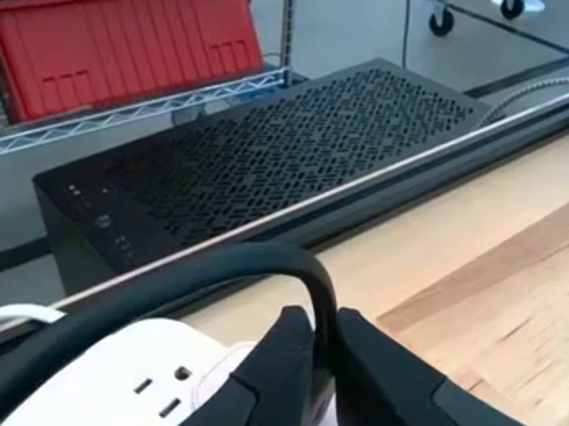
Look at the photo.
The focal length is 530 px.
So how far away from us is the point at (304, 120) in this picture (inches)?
The point at (304, 120) appears at a camera distance of 24.3 in.
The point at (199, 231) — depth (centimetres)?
Looking through the camera, the point at (199, 231) is about 47.7 cm away.
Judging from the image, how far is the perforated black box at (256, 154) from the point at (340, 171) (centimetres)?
Going straight from the perforated black box at (256, 154) to the point at (340, 171) covers 9.0 cm.
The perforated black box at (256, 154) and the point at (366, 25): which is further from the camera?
As for the perforated black box at (256, 154) and the point at (366, 25), the farther away is the point at (366, 25).
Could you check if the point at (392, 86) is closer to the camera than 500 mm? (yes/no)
No.
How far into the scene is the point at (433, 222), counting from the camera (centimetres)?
The point at (433, 222) sits 27.8 cm from the camera.
